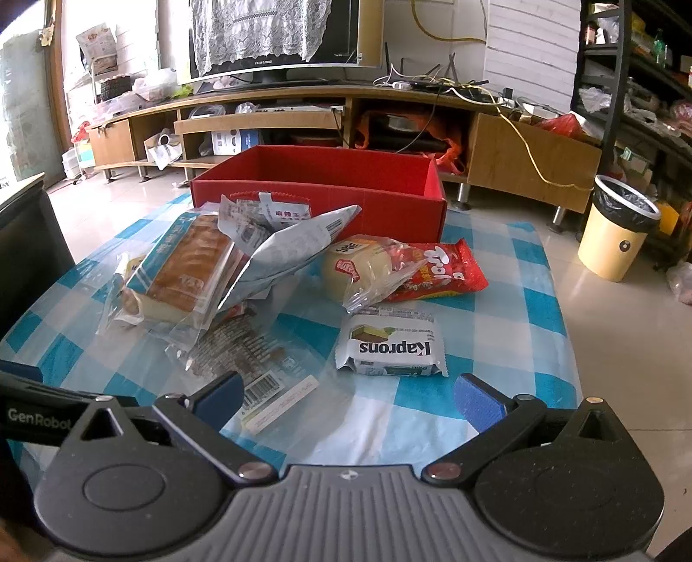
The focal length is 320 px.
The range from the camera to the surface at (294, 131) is 45 in.
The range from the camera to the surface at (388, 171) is 18 in.
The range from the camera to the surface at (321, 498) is 2 in.
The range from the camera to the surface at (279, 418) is 8 in.
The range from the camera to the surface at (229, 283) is 9 in.
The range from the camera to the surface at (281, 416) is 8 in.
